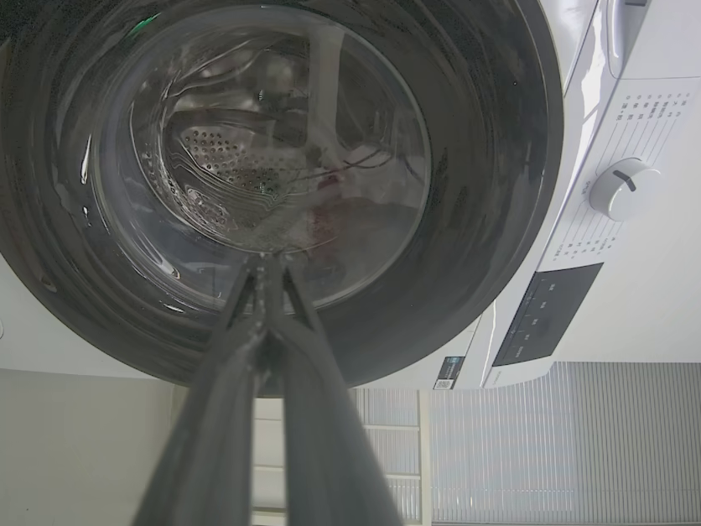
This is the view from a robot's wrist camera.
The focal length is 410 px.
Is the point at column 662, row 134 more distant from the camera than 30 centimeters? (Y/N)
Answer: Y
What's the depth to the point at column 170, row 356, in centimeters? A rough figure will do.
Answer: 44
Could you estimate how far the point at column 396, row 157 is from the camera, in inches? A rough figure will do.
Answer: 15
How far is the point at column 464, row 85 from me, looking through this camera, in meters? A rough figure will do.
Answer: 0.32
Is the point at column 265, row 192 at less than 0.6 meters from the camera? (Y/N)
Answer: Y
